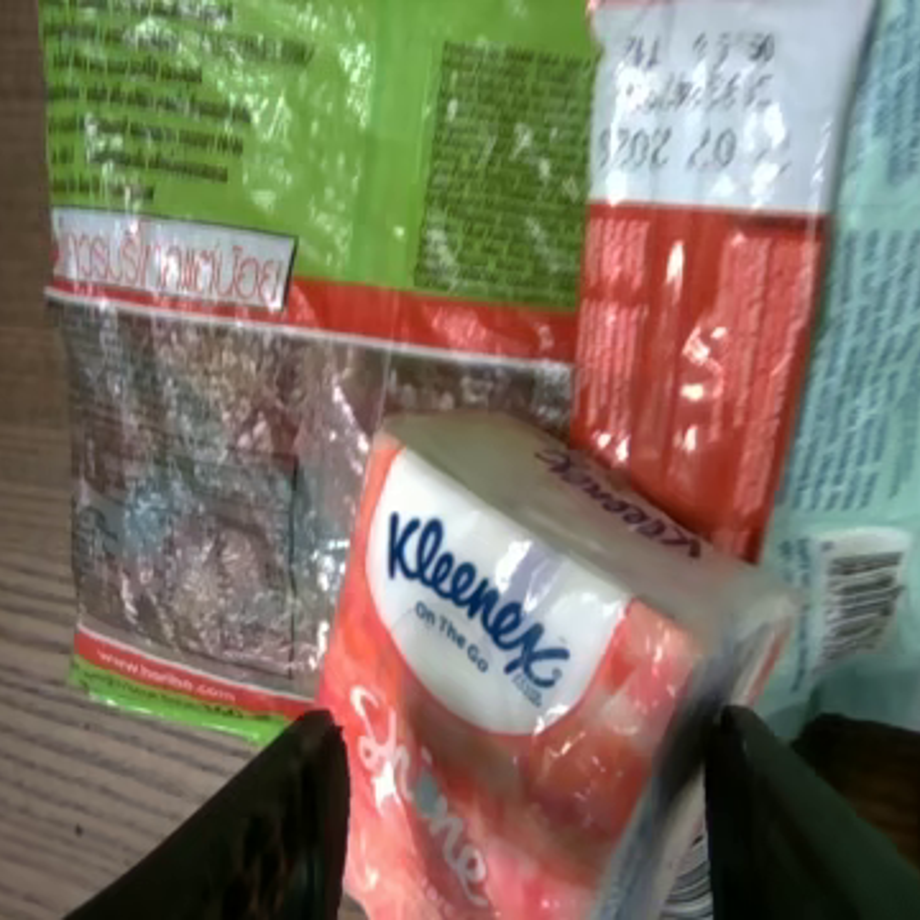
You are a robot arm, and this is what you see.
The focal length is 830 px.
right shift needed to reach the green packet at pixel [315, 152]? Yes or no?
Answer: No
How far ahead along the tool axis is the green packet at pixel [315, 152] from the TCP? No need to be exact.
Answer: Approximately 66 millimetres
how far is the green packet at pixel [315, 152] off the gripper line vertically in the hand cam
No need to be exact.
Answer: Up by 59 millimetres
